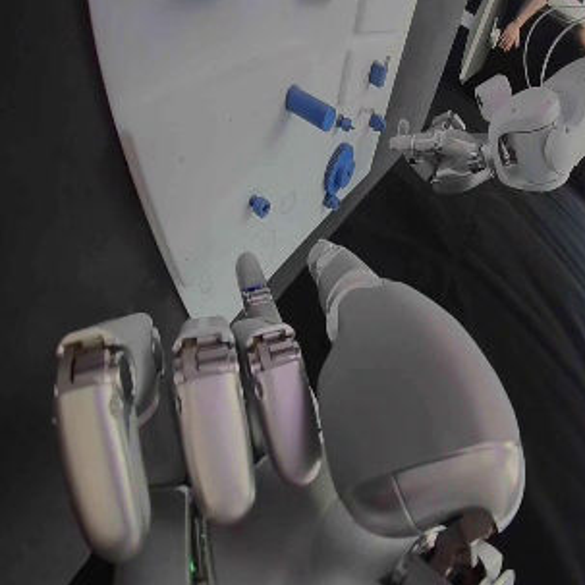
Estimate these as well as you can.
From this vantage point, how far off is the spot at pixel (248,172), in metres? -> approximately 0.186 metres
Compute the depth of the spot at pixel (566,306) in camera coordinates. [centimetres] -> approximately 87.5 centimetres
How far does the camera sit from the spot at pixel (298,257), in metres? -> approximately 0.399 metres
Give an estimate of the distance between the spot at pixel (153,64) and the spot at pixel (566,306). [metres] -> approximately 1.698 metres
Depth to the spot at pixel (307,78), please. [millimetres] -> approximately 182 millimetres
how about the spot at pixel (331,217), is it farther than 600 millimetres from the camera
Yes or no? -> no
